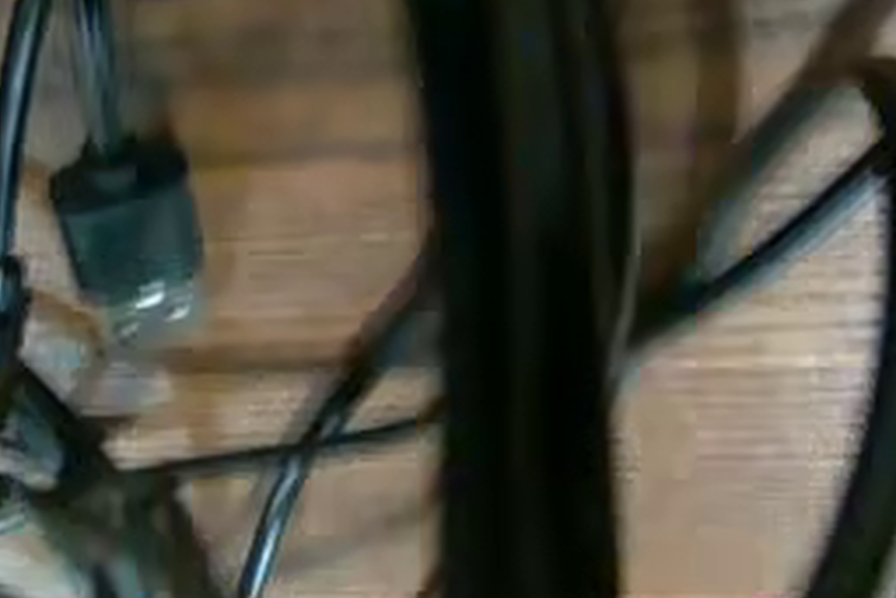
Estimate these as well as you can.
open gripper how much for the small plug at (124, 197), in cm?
1.5 cm

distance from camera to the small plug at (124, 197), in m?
0.127 m

